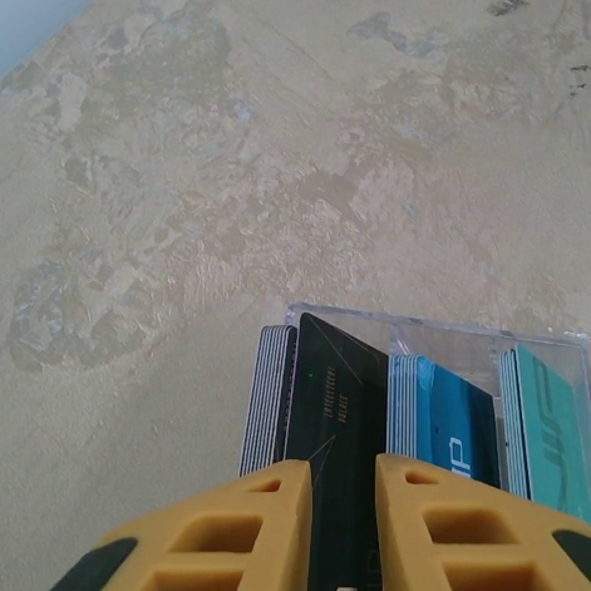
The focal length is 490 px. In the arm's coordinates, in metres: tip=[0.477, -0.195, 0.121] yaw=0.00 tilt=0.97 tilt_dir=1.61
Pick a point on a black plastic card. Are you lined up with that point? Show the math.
Black plastic card: at (340, 420)
Where the gripper would land if lowered straight down: (346, 503)
Gap right in the picture ≈ -0.002 m
Gap up in the picture ≈ 0.022 m
Picture right, in the arm's axes = (cos(yaw), sin(yaw)) = (cos(0.00), sin(0.00)) = (1.000, 0.000)
Picture up, in the arm's axes = (-sin(yaw), cos(yaw)) = (0.000, 1.000)
Move = gap right * picture right + gap up * picture up = -0.002 * (1.000, 0.000) + 0.022 * (0.000, 1.000) = (-0.002, 0.022) m
New position = tip + move = (0.477, -0.195) + (-0.002, 0.022) = (0.475, -0.173) m
Distance to move = sqrt((-0.002)^2 + 0.022^2) = 0.022 m
Lined up (within 0.02 m)? 0.022 >= 0.02, so no
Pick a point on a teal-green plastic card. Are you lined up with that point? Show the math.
Teal-green plastic card: at (553, 439)
Where the gripper would land if lowered straight down: (346, 503)
Gap right in the picture ≈ 0.068 m
Gap up in the picture ≈ 0.023 m
Picture right, in the arm's axes = (cos(yaw), sin(yaw)) = (cos(0.00), sin(0.00)) = (1.000, 0.000)
Picture up, in the arm's axes = (-sin(yaw), cos(yaw)) = (0.000, 1.000)
Move = gap right * picture right + gap up * picture up = 0.068 * (1.000, 0.000) + 0.023 * (0.000, 1.000) = (0.068, 0.023) m
New position = tip + move = (0.477, -0.195) + (0.068, 0.023) = (0.545, -0.172) m
Distance to move = sqrt(0.068^2 + 0.023^2) = 0.072 m
Lined up (within 0.02 m)? 0.072 >= 0.02, so no
